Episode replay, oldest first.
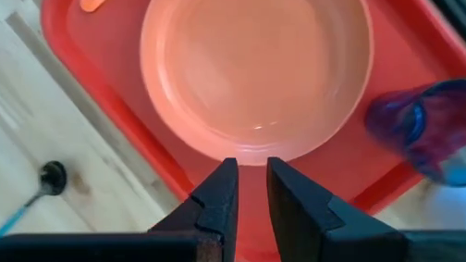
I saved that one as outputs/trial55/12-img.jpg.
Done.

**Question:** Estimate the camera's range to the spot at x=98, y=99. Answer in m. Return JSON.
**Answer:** {"result_m": 0.352}

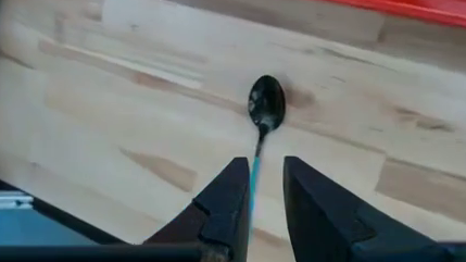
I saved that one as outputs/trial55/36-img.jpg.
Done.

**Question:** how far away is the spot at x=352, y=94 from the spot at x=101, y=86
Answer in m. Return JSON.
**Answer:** {"result_m": 0.307}

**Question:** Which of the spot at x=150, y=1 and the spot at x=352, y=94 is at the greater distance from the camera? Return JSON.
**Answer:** {"result": "spot at x=150, y=1"}

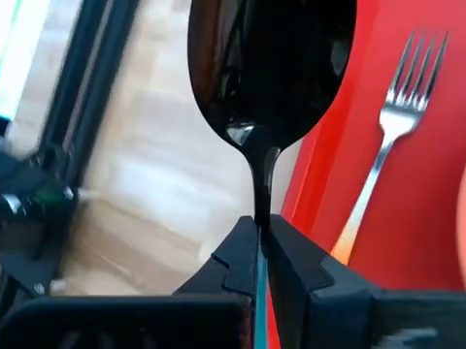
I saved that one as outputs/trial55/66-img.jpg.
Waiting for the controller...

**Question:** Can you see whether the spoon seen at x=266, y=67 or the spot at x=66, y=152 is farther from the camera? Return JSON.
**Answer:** {"result": "spot at x=66, y=152"}

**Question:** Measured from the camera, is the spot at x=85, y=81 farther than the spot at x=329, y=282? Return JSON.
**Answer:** {"result": true}

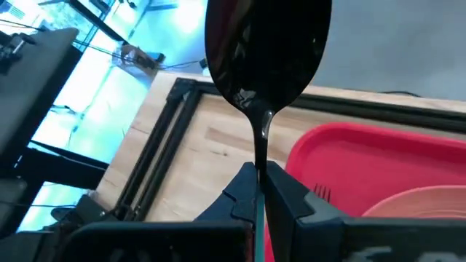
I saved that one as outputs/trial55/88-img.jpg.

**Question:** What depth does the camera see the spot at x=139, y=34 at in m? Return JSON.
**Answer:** {"result_m": 2.671}

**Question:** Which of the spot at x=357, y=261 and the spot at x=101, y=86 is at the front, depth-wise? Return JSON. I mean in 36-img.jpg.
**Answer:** {"result": "spot at x=357, y=261"}

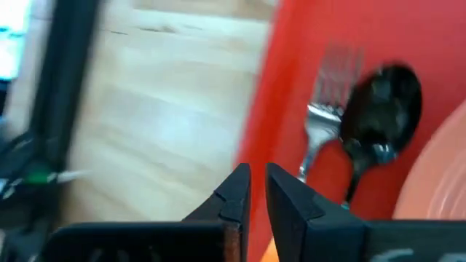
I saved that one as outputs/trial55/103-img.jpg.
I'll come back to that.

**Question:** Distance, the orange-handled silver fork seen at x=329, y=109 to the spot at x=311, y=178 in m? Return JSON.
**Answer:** {"result_m": 0.052}

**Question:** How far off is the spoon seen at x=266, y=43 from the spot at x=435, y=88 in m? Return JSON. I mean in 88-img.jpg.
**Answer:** {"result_m": 1.355}

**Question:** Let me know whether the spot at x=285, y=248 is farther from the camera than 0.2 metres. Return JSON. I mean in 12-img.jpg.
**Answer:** {"result": false}

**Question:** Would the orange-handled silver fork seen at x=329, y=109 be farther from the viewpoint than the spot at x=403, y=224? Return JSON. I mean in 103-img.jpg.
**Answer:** {"result": true}

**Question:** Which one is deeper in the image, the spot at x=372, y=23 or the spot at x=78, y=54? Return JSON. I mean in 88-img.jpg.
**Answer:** {"result": "spot at x=372, y=23"}

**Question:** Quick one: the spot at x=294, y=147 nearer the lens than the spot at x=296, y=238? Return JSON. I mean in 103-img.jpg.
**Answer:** {"result": false}

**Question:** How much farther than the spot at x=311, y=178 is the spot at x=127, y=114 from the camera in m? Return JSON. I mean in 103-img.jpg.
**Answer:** {"result_m": 0.089}

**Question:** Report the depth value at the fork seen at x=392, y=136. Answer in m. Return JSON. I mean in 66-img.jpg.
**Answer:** {"result_m": 0.217}

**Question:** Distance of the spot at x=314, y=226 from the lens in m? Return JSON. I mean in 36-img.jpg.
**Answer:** {"result_m": 0.079}

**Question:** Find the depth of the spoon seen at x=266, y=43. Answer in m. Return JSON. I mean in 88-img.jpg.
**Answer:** {"result_m": 0.089}

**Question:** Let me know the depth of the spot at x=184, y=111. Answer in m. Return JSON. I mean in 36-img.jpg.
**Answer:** {"result_m": 0.418}

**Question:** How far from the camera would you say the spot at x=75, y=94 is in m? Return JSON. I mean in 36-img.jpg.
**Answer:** {"result_m": 0.471}

